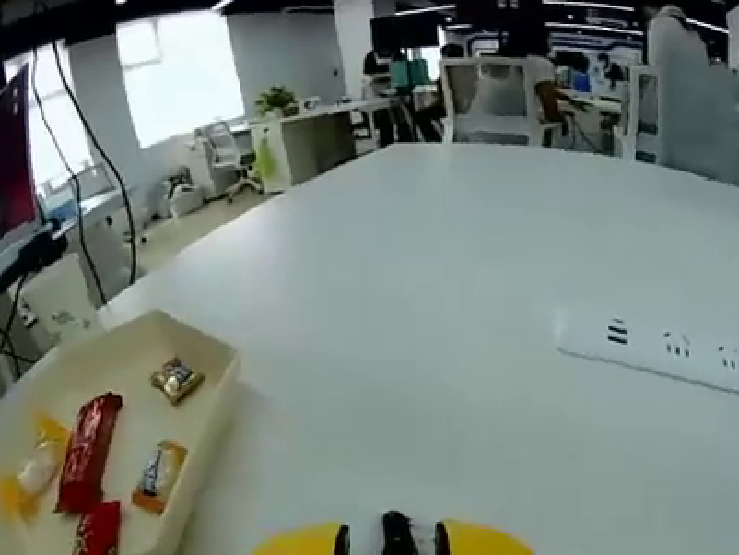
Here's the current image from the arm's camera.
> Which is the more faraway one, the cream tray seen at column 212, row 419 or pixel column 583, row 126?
pixel column 583, row 126
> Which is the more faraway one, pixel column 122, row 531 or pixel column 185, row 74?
pixel column 185, row 74
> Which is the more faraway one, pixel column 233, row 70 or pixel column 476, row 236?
pixel column 233, row 70
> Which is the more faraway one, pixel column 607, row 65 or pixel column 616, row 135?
pixel column 607, row 65
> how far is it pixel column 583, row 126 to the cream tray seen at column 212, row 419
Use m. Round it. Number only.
2.5
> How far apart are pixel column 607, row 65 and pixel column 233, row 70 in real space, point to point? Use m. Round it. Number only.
5.3
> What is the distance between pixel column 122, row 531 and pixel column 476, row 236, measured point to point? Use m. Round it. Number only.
0.4
